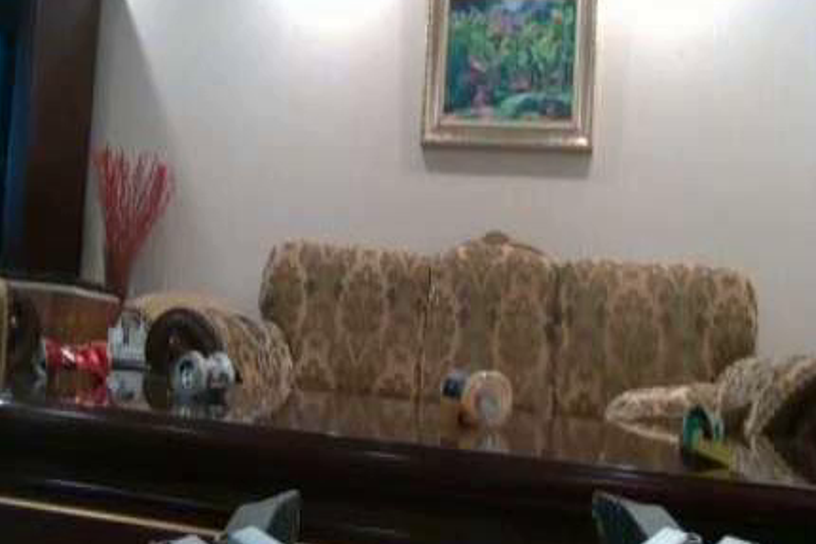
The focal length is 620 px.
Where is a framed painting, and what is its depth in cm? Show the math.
Pixel: (509, 27)
Edge pixels: (427, 53), (592, 59)
Size in the image = sqrt((592 - 427)**2 + (59 - 53)**2) = 165 px
Actual size ~ 74.6 cm
Distance from the camera = focal length * actual size / size in the image = 620 * 74.6 / 165 = 280.3 cm
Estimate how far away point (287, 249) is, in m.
2.653
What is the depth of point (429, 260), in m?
2.574
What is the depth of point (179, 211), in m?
3.050
